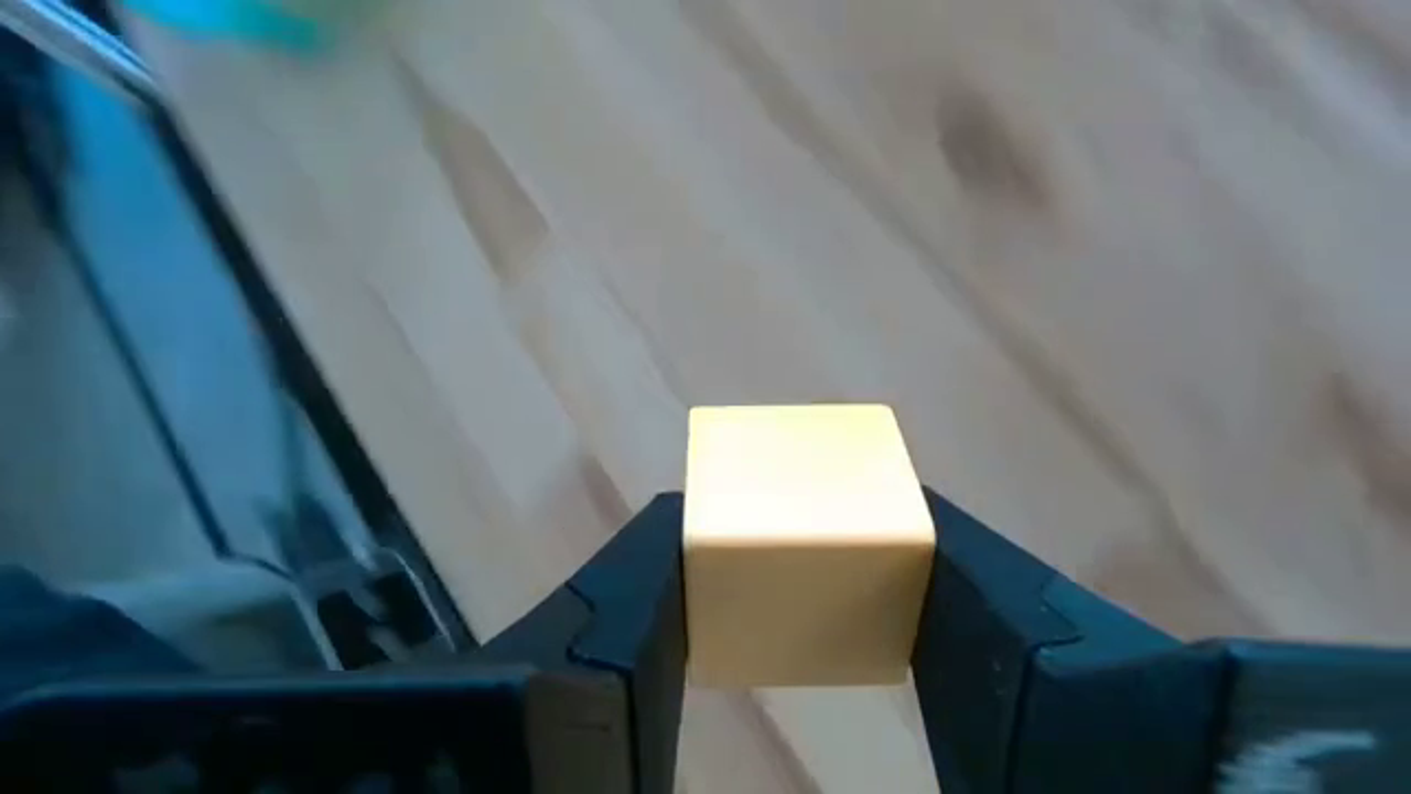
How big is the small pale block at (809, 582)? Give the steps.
Actual size ≈ 3.9 cm
Edges: (809, 406), (809, 684)
Size in the image = 684 - 406 = 278 px
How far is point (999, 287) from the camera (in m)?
0.19
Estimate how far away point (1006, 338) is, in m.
0.19
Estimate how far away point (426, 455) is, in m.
0.29
